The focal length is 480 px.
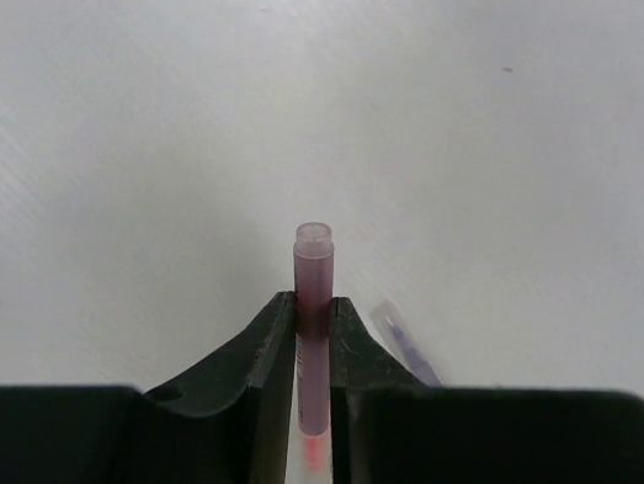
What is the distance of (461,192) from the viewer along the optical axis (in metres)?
0.228

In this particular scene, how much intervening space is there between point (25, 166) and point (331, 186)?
12.7 cm

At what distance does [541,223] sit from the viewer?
24.0 centimetres

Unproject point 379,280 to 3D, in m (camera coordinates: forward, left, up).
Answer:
(0.234, -0.028, -0.019)

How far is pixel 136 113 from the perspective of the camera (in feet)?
0.643

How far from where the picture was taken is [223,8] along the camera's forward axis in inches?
7.49

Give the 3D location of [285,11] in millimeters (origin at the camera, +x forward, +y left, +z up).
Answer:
(194, 15, 93)

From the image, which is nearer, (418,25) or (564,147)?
(418,25)

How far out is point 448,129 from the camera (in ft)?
0.718

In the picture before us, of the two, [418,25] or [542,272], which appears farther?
[542,272]

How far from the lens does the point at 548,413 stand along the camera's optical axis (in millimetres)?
33

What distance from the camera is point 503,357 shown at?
259 mm

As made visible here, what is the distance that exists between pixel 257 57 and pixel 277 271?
0.093 m

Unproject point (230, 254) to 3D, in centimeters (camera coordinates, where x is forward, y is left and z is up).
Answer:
(21.9, 4.1, -0.6)

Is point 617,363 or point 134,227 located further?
point 617,363

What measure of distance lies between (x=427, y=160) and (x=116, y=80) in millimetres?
136

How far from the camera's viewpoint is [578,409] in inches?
1.29

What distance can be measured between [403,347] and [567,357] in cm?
9.9

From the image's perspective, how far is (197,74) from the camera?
0.642 ft

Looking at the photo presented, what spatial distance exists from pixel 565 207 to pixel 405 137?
0.306ft

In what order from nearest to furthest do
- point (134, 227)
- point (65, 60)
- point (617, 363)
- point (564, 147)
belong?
point (65, 60)
point (134, 227)
point (564, 147)
point (617, 363)

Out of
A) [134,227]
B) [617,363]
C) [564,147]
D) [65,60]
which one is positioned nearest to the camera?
[65,60]

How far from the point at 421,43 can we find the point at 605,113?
9.9 cm
